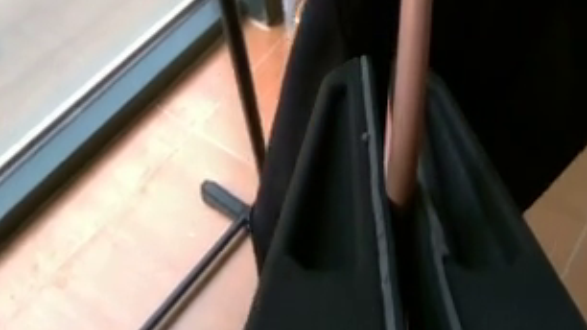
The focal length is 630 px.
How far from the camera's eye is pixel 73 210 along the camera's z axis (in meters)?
1.314

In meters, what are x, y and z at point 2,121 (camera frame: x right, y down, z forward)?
(-0.602, -0.093, 1.331)

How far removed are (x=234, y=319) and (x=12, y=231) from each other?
497 millimetres

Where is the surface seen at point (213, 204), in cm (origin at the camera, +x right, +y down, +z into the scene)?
(-15.6, 7.6, 127.2)

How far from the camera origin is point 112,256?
1247 millimetres

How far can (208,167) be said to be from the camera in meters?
1.344

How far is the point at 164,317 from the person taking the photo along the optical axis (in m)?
1.173

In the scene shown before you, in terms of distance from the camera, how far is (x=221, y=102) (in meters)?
1.445

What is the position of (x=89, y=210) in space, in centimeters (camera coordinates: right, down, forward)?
(-41.3, 8.9, 131.1)

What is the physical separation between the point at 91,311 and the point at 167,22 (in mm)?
719

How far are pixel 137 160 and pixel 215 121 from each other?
0.188 meters

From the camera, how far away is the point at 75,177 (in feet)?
4.461

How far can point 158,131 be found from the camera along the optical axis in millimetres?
1412

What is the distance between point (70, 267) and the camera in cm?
124.3

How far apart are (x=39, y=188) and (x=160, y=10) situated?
508mm

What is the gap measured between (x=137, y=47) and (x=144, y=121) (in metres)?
0.203

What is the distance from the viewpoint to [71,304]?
1.200m

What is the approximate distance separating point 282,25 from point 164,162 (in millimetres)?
472
